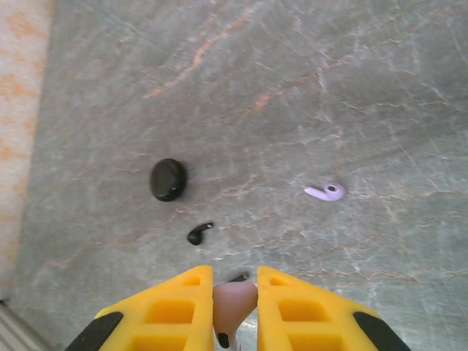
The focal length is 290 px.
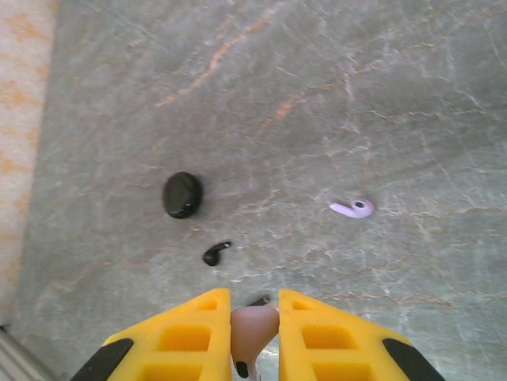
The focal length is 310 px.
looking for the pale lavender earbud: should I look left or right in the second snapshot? right
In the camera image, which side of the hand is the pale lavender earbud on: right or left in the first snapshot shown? right
